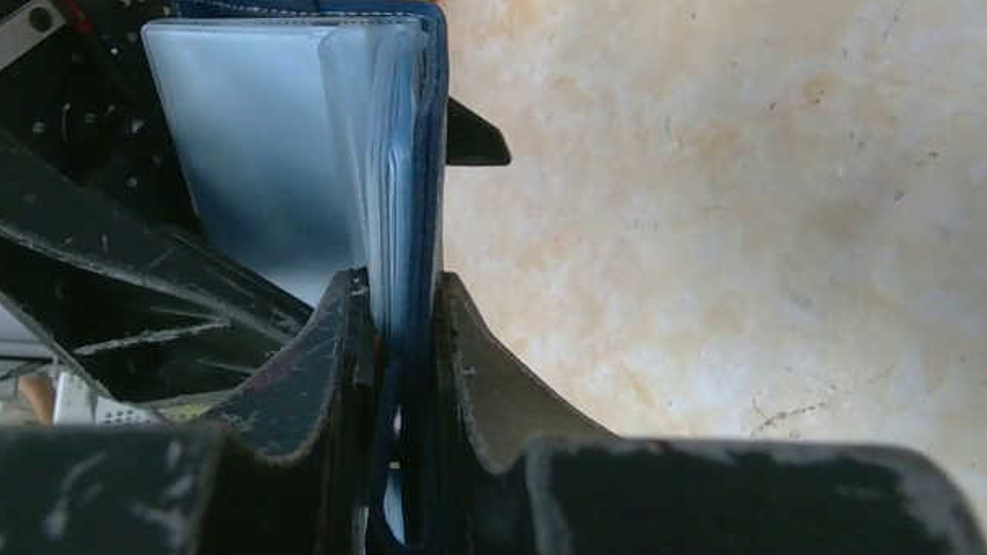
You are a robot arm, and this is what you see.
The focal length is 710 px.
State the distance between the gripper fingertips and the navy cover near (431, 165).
My estimate: 4.3 centimeters.
